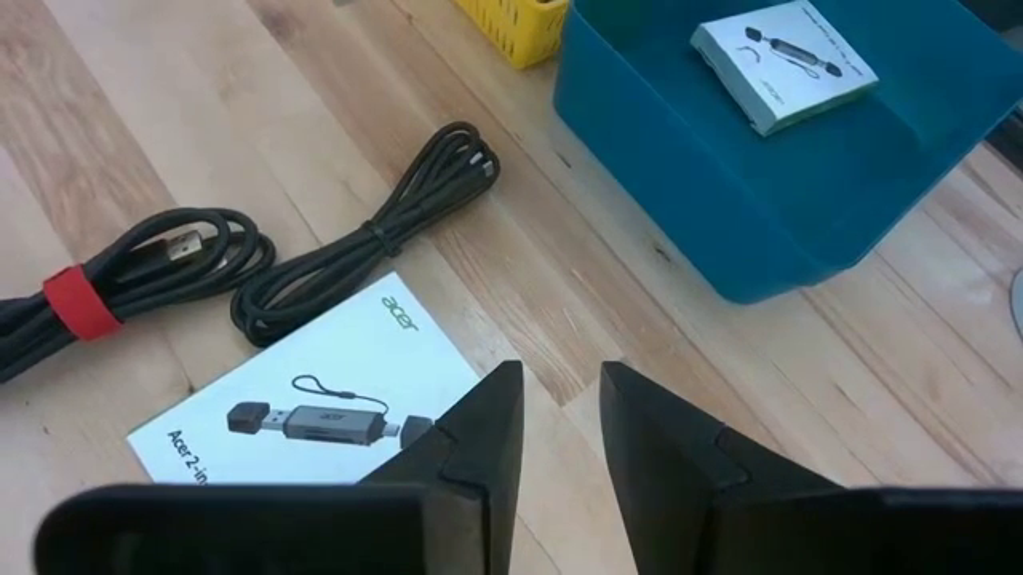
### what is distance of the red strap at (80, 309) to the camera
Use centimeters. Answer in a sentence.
The z-distance from the camera to the red strap at (80, 309) is 18.9 cm.

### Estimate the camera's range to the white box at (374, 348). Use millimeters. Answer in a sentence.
From where the picture was taken, the white box at (374, 348) is about 215 mm away.

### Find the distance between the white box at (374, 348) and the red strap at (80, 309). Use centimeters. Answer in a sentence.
The Euclidean distance from the white box at (374, 348) to the red strap at (80, 309) measures 10.6 cm.

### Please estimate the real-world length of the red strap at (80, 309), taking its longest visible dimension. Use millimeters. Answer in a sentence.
Based on the photo, the length of the red strap at (80, 309) is estimated at 26 mm.

